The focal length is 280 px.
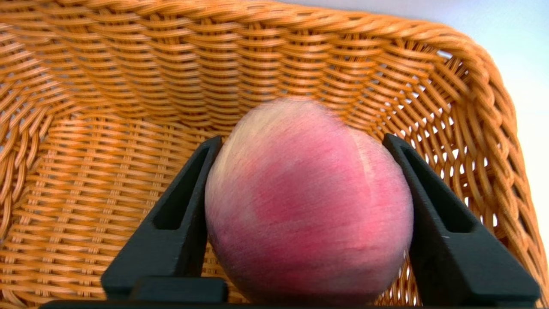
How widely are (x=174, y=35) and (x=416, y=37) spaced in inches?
4.82

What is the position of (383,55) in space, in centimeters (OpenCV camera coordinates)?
(5.7, -5.6, 15.0)

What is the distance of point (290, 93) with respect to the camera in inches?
6.73

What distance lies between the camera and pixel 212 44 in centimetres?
14.6

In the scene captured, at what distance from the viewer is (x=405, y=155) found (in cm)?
11.1

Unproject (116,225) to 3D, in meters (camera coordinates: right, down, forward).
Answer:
(-0.099, 0.041, 0.171)

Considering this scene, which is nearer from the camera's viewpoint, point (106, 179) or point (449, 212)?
point (449, 212)

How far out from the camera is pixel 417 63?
5.94 inches

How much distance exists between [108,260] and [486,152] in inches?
8.22

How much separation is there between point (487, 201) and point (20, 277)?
0.24m

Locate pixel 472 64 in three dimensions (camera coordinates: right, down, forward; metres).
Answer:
(0.096, -0.046, 0.136)

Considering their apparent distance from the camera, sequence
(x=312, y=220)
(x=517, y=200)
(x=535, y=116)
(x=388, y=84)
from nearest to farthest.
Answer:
1. (x=312, y=220)
2. (x=517, y=200)
3. (x=388, y=84)
4. (x=535, y=116)

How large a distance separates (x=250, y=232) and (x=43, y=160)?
178 mm

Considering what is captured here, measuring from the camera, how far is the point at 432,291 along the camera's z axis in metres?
0.08

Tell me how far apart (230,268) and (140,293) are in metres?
0.03

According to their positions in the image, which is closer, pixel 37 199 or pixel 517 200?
pixel 517 200

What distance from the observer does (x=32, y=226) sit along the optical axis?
16.6cm

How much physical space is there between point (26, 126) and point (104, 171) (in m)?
0.05

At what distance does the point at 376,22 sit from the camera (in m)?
0.14

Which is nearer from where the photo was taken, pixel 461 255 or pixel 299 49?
pixel 461 255

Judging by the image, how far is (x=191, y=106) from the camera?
185 mm

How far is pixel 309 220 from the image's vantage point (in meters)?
0.07

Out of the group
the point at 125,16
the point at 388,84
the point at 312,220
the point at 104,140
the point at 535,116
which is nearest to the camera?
the point at 312,220
